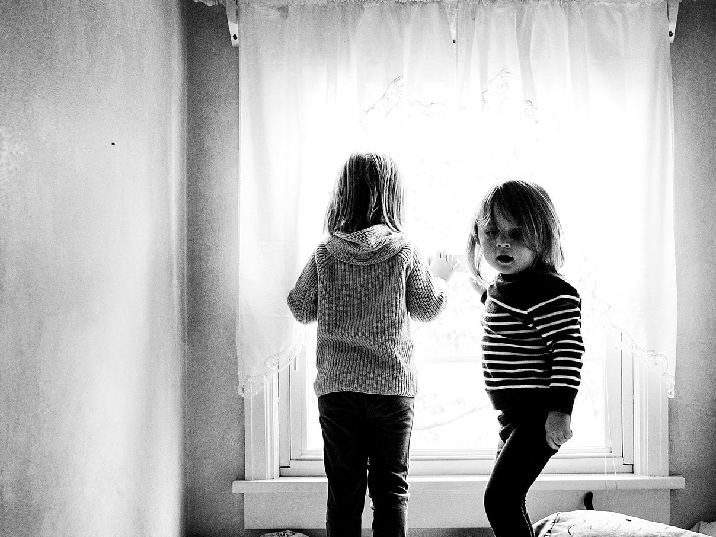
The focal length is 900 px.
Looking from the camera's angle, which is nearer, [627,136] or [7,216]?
[7,216]

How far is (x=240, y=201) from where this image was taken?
106 inches

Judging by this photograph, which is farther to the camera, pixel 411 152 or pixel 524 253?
pixel 411 152

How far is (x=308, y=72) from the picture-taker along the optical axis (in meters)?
2.70

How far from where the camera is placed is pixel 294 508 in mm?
2755

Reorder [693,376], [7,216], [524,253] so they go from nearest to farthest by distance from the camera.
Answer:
[7,216]
[524,253]
[693,376]

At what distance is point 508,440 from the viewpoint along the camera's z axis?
2175 mm

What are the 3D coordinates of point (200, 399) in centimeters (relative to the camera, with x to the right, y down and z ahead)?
(-48, 40, 281)

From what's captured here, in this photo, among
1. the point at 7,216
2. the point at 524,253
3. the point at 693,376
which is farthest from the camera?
the point at 693,376

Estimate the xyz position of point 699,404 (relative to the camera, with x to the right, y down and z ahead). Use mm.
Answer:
(1045, 417, 2666)

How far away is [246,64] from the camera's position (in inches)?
107

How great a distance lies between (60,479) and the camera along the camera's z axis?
1853mm

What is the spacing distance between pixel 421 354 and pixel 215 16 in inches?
48.0

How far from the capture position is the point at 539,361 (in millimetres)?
2171

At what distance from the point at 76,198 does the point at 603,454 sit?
170 centimetres

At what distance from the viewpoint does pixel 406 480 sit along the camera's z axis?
249 centimetres

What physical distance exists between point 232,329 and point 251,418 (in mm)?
276

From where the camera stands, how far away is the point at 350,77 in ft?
8.80

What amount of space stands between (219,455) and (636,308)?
52.7 inches

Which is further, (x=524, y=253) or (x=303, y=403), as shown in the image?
(x=303, y=403)

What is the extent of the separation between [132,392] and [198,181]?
0.78 metres

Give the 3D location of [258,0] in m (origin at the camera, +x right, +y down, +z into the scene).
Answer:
(-0.29, -0.79, 2.71)

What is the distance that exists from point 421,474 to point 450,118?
3.59ft
